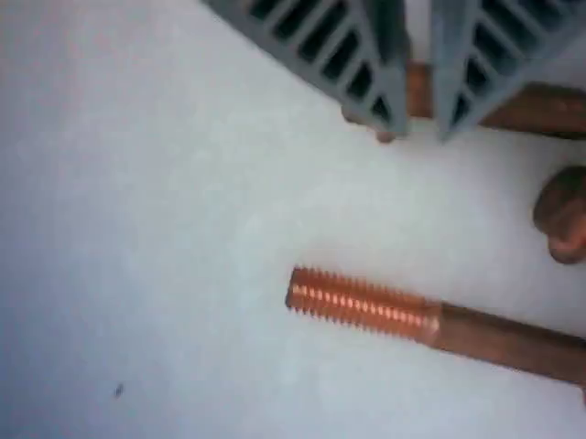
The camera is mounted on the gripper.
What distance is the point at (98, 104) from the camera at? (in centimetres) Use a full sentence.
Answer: The distance from the camera to the point at (98, 104) is 19.2 cm.
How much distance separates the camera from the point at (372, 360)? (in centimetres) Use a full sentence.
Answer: The z-distance from the camera to the point at (372, 360) is 16.3 cm.
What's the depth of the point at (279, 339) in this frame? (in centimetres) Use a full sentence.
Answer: The z-distance from the camera to the point at (279, 339) is 16.6 cm.
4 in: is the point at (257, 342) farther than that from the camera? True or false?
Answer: true
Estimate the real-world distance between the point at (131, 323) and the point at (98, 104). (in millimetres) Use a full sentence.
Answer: The distance from the point at (131, 323) to the point at (98, 104) is 100 mm.
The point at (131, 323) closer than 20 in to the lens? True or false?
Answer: true
